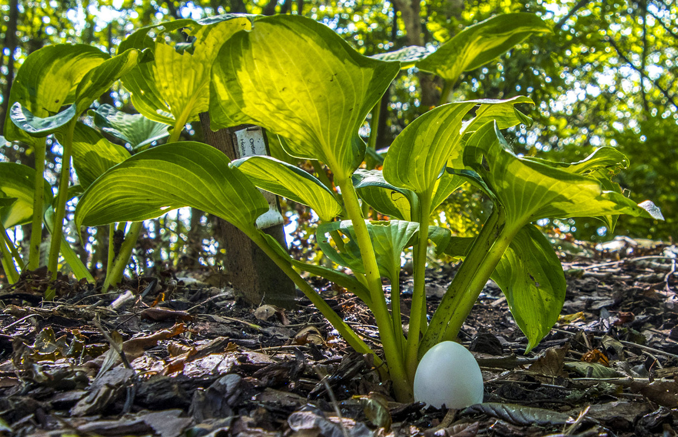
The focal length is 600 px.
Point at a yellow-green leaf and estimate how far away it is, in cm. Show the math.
Location: (299, 88)
Endpoints: (217, 57), (365, 114)
Size in the image = √((365 - 217)² + (114 - 57)²) = 159 px
True size ≈ 9.7 cm
Depth = focal length · true size / size in the image = 600 · 9.7 / 159 = 36.6 cm
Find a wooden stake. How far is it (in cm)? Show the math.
Location: (239, 244)
Endpoints: (231, 127), (266, 302)
Size in the image = √((266 - 231)² + (302 - 127)²) = 178 px
True size ≈ 17.4 cm
Depth = focal length · true size / size in the image = 600 · 17.4 / 178 = 58.7 cm
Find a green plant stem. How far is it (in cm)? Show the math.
Location: (377, 293)
Endpoints: (344, 179), (405, 401)
Size in the image = √((405 - 344)² + (401 - 179)²) = 230 px
True size ≈ 15.9 cm
Depth = focal length · true size / size in the image = 600 · 15.9 / 230 = 41.5 cm
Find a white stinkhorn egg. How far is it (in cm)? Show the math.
Location: (448, 377)
Endpoints: (417, 367), (482, 388)
Size in the image = √((482 - 417)² + (388 - 367)²) = 68 px
True size ≈ 4.3 cm
Depth = focal length · true size / size in the image = 600 · 4.3 / 68 = 37.9 cm
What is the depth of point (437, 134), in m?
0.400
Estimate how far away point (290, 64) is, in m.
0.355
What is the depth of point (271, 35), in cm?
34.7
